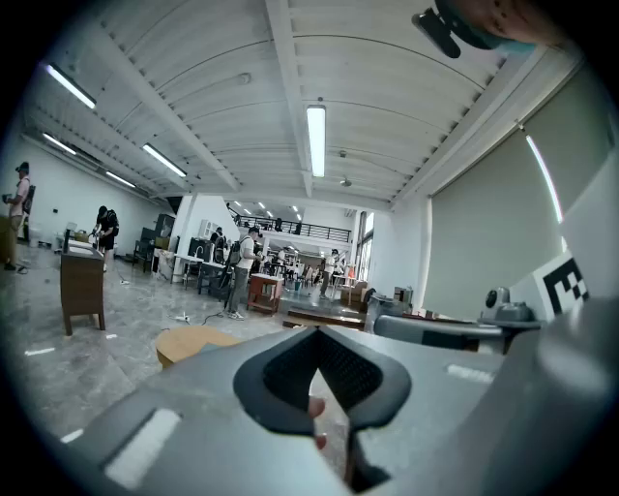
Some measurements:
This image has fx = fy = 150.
> depth of the spot at (383, 178)
In metres, please. Number only.
2.23
> Taking depth into account, what's the distance between the tan disc at pixel (189, 342) and the spot at (383, 178), in metres? Number only.
3.15
> Let me know how far beyond the tan disc at pixel (189, 342) the spot at (361, 148) sits along the viewing direction. In metres, please. Number only.
1.06
> How far from the camera would you say the spot at (408, 247) is, in metres? Number only.
2.14
